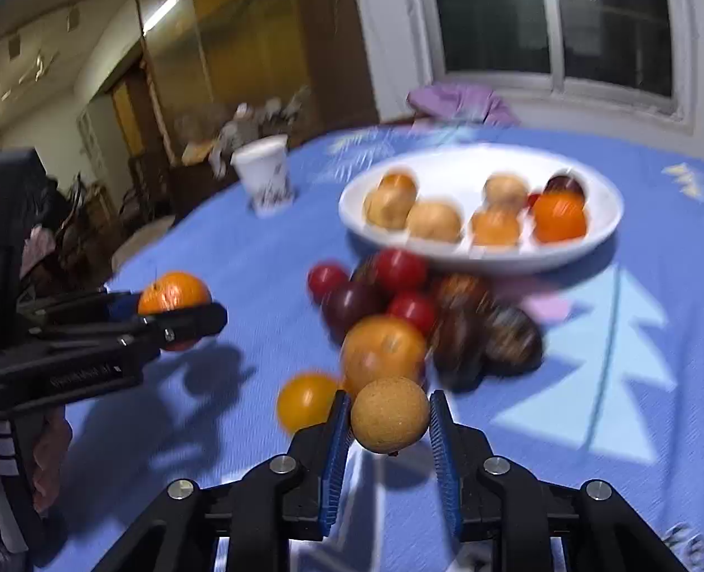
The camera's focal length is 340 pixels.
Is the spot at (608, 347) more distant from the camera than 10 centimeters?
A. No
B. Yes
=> B.
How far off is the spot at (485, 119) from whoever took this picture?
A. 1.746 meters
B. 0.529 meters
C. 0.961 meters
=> C.
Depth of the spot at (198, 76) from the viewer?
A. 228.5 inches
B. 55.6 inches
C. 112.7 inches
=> B.
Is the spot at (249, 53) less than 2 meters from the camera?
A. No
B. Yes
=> B.
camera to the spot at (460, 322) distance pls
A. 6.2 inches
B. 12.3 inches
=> A.
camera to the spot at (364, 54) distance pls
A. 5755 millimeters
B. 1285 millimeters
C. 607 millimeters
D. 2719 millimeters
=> B.
